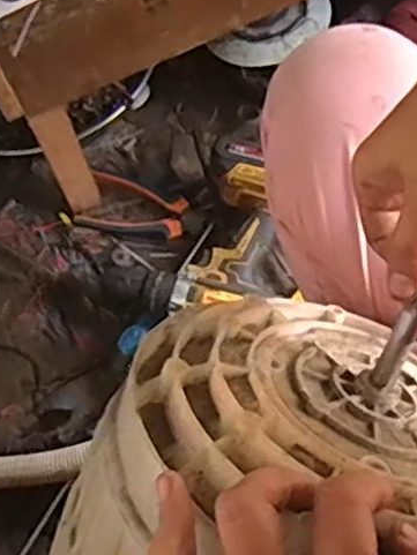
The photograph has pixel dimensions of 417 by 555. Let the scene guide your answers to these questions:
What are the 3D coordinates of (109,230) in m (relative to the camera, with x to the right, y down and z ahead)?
(-0.120, -0.057, 0.905)

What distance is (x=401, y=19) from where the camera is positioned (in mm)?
945

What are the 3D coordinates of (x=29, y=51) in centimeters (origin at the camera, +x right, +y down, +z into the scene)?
(-15.8, -19.9, 65.4)

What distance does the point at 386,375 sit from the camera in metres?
0.364

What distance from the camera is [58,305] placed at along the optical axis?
34.58 inches

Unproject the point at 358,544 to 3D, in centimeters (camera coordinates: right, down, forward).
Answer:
(5.1, 9.1, 25.9)

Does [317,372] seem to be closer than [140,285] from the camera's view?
Yes

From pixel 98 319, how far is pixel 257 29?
385mm

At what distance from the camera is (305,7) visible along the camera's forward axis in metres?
0.863

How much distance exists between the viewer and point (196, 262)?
818 mm

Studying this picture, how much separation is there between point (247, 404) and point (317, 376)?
0.054 meters

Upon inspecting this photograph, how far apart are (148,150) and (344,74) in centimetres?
54.6

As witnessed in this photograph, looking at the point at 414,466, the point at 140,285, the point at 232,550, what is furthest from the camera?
the point at 140,285

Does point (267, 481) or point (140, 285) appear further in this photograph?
point (140, 285)

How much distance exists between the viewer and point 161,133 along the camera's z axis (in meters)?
0.982

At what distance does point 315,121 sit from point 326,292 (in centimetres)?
12.2

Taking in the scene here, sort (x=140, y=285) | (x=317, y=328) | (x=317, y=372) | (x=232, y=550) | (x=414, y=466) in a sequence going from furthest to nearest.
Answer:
(x=140, y=285) → (x=317, y=328) → (x=317, y=372) → (x=414, y=466) → (x=232, y=550)

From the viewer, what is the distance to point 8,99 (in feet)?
2.271

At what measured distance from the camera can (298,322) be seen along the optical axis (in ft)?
1.372

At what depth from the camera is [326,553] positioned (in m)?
0.257

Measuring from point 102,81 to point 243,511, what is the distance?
547 millimetres

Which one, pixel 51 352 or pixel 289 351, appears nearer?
pixel 289 351

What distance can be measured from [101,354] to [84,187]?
0.670 feet
